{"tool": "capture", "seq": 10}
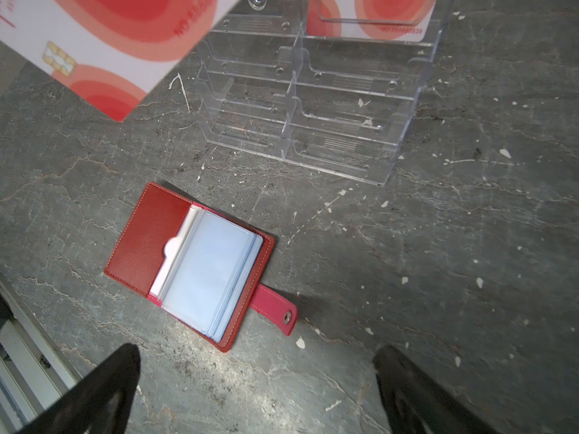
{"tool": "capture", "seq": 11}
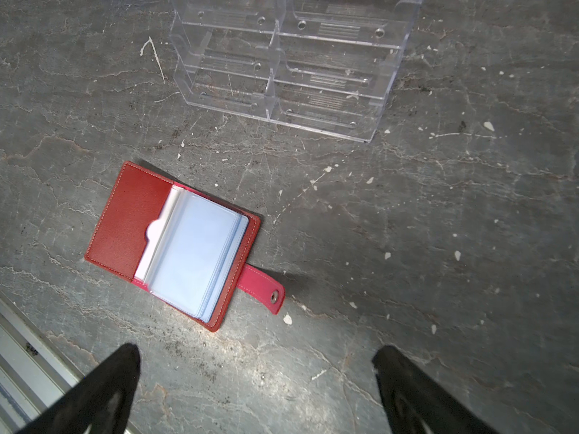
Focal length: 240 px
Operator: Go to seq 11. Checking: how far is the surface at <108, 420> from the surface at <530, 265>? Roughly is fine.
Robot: approximately 27 centimeters
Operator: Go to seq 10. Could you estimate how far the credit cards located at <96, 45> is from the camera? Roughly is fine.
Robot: approximately 8 centimeters
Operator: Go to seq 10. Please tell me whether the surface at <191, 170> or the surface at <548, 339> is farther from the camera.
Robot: the surface at <191, 170>
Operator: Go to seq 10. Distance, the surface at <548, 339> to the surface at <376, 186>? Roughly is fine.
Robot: approximately 15 centimeters
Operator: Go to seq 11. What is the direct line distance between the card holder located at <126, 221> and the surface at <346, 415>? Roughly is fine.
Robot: approximately 26 centimeters
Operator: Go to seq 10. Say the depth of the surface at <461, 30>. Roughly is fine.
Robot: approximately 27 centimeters
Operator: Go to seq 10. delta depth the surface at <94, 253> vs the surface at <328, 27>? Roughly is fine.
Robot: approximately 6 centimeters
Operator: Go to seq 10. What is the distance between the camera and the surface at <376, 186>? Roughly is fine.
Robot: approximately 24 centimeters
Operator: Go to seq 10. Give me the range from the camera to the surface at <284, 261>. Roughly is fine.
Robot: approximately 23 centimeters
